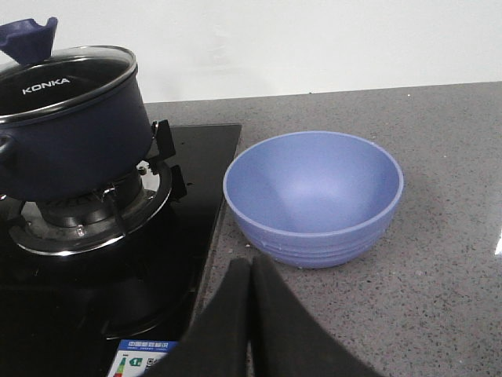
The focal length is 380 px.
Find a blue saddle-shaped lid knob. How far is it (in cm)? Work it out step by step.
Pixel: (27, 41)
Edge pixels: (27, 19), (30, 63)
Size in pixels = sqrt((30 - 27)^2 + (63 - 19)^2) = 44 px
Physical size ≈ 4.1 cm
Distance = focal length * physical size / size in pixels = 380 * 4.1 / 44 = 35.4 cm
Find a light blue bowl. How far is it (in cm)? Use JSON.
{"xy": [312, 196], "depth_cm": 39.6}
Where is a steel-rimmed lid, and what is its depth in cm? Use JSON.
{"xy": [30, 97], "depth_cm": 31.2}
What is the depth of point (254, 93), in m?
0.640
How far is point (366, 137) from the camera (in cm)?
50.5
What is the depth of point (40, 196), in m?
0.346
